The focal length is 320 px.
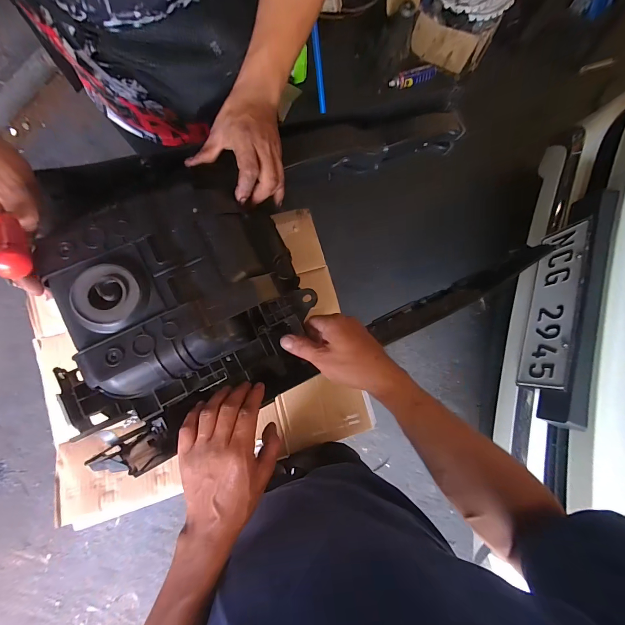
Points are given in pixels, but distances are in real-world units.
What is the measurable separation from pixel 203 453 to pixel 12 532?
1475 mm

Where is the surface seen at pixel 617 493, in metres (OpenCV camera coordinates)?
(0.541, 0.322, 0.562)

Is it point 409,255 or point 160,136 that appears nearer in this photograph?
point 160,136

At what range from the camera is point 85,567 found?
114.1 cm

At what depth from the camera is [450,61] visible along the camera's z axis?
137.2 cm

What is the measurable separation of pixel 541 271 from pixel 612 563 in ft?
2.351

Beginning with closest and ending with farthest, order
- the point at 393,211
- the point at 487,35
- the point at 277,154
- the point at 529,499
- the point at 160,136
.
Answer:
the point at 529,499
the point at 277,154
the point at 160,136
the point at 393,211
the point at 487,35

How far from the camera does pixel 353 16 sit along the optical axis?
1.301m

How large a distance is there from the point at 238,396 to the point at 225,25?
18.28 inches

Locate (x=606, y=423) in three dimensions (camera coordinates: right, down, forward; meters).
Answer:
(0.552, 0.208, 0.595)

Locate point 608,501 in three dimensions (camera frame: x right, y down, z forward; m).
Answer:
(0.523, 0.333, 0.560)

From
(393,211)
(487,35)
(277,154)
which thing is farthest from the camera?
(487,35)

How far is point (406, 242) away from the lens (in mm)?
1128

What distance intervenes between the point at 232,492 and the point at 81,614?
1.410m

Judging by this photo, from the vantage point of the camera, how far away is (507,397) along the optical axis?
81.6 centimetres

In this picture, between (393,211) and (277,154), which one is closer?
(277,154)

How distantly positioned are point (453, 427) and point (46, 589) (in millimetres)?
1619

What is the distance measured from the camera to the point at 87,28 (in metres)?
0.385

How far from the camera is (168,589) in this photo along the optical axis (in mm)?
291

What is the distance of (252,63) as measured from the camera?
0.393 metres

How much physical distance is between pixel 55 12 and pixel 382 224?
3.122 feet

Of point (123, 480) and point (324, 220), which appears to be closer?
point (123, 480)

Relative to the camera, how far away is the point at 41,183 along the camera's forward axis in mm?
375
